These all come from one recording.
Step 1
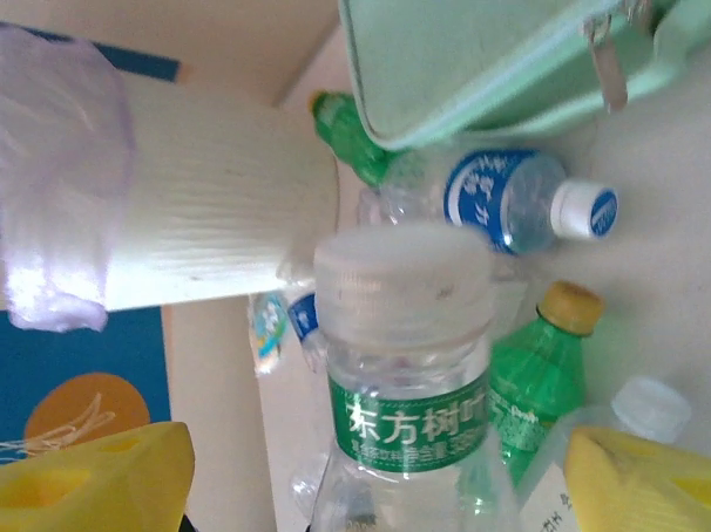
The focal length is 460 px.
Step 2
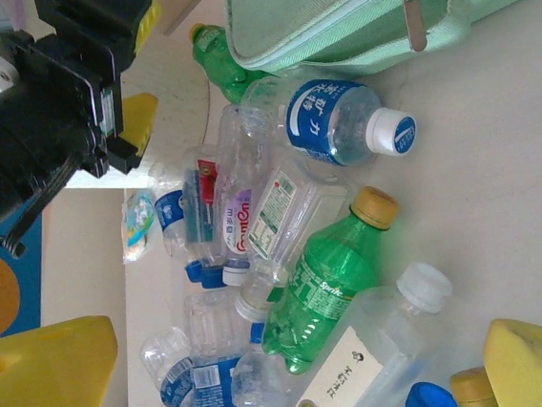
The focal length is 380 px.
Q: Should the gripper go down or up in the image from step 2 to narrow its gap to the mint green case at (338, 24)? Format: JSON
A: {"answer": "up"}
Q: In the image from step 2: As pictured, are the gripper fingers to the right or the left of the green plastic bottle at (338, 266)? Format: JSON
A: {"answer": "left"}
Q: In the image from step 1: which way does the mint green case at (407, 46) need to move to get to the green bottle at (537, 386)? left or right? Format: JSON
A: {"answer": "right"}
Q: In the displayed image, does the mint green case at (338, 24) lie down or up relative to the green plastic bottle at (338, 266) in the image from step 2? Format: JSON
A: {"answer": "up"}
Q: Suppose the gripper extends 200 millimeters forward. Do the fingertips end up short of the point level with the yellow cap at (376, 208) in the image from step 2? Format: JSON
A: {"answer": false}
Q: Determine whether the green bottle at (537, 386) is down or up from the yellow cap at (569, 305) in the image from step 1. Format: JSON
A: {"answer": "down"}
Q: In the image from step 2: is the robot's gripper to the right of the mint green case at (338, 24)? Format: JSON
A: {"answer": false}
